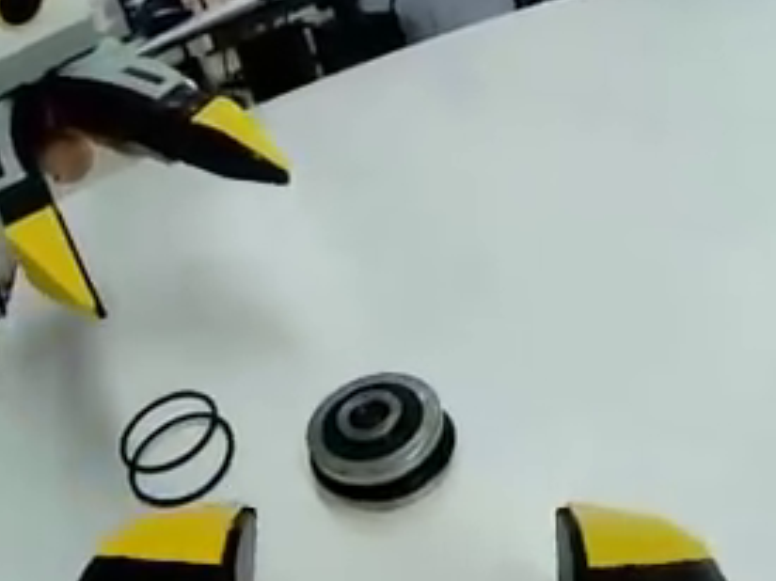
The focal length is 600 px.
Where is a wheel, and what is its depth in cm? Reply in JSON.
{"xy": [382, 435], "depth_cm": 16.2}
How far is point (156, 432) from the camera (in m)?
0.21
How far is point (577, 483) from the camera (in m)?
0.15
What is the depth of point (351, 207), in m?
0.35
